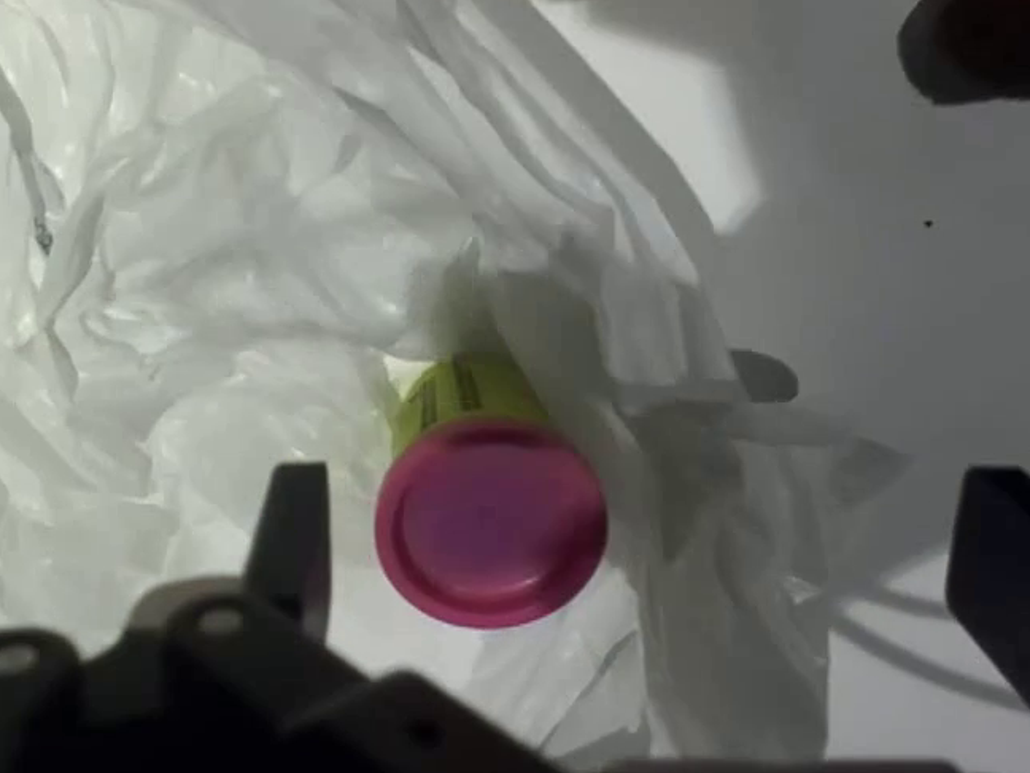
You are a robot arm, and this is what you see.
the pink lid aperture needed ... 0.049 m
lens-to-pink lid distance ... 0.255 m
